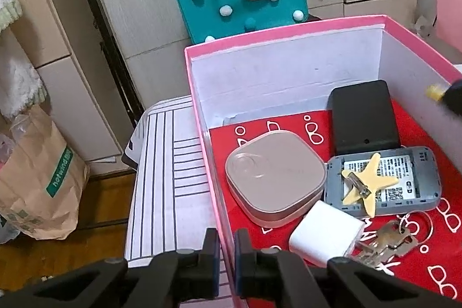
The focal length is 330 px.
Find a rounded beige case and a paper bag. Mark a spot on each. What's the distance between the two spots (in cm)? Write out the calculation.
Rounded beige case: pixel (275, 175), depth ≈ 25.6 cm
Paper bag: pixel (36, 191), depth ≈ 80.6 cm
Offset across the image ≈ 57.4 cm
Depth offset = 80.6 − 25.6 = 55.0 cm
Distance = √(offset across the image² + depth offset²) = √(57.4² + 55.0²) = 79.5 cm
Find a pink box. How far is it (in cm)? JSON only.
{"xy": [284, 70], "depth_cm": 30.5}
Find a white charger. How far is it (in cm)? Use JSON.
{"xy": [328, 232], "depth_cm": 21.9}
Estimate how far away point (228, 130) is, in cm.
31.9
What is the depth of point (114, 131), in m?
1.159
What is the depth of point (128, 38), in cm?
83.6
